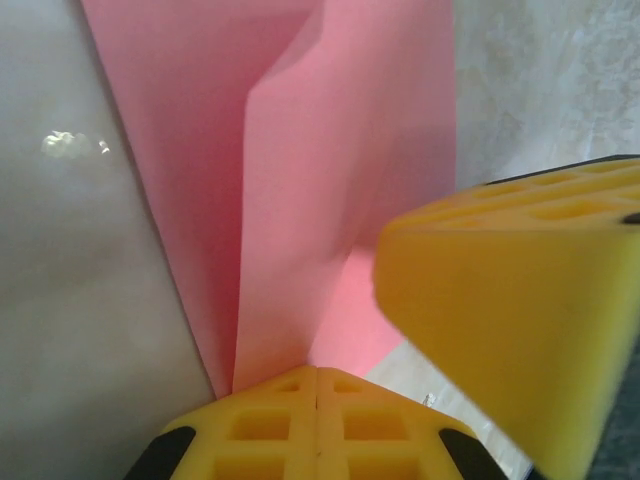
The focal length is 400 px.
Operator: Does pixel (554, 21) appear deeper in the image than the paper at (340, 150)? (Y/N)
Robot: Y
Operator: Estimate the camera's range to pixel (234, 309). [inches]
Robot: 3.0in, roughly.
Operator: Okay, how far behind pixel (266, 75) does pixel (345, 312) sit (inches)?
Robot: Estimated 1.2in.
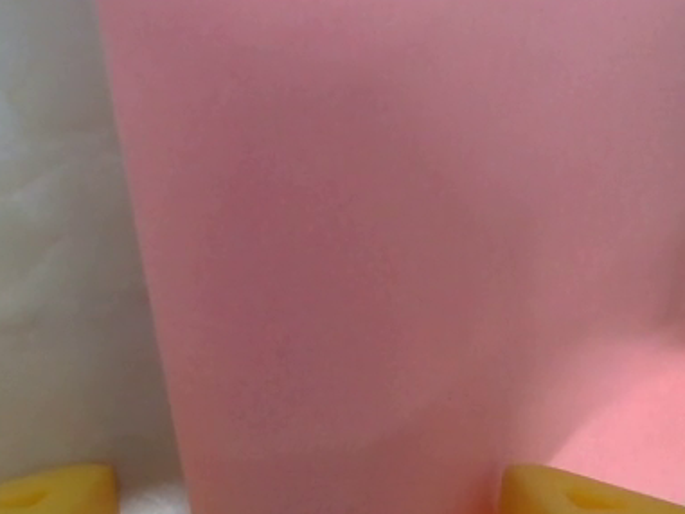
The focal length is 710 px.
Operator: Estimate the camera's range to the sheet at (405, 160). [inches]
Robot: 3.6in, roughly.
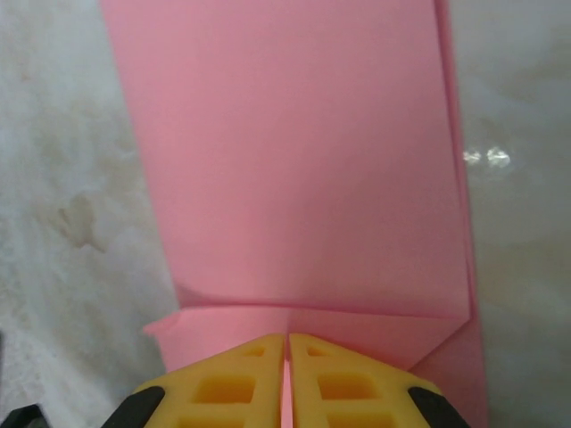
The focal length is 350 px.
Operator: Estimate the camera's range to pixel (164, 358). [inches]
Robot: 5.6in, roughly.
